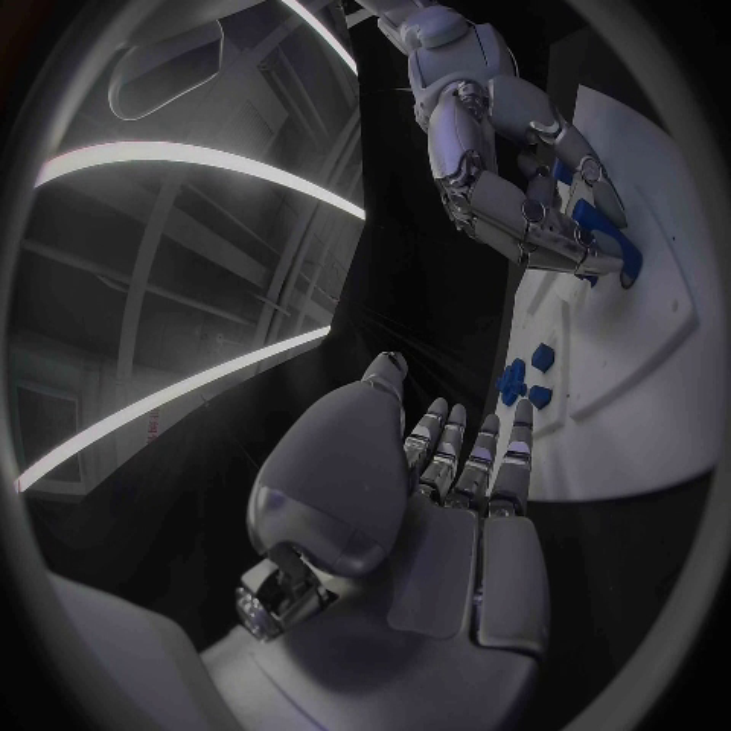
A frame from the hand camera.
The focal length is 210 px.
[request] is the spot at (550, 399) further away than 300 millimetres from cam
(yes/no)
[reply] no
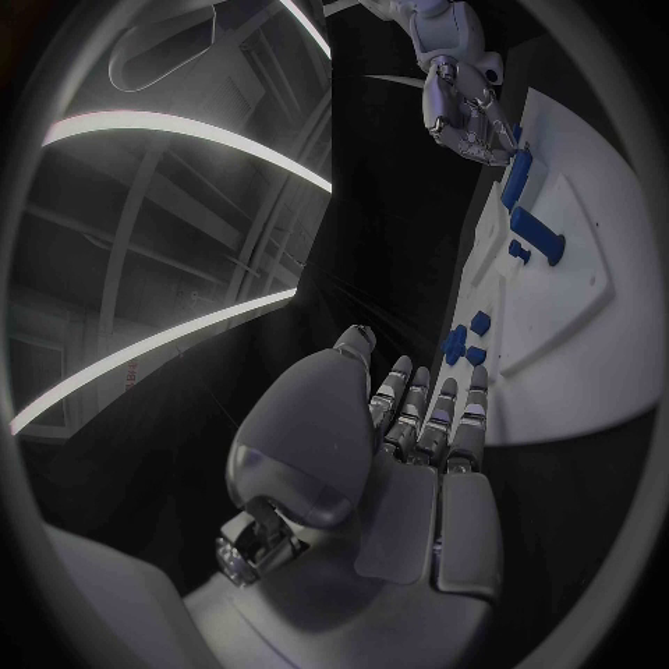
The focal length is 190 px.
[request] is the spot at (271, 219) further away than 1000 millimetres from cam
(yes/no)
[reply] yes
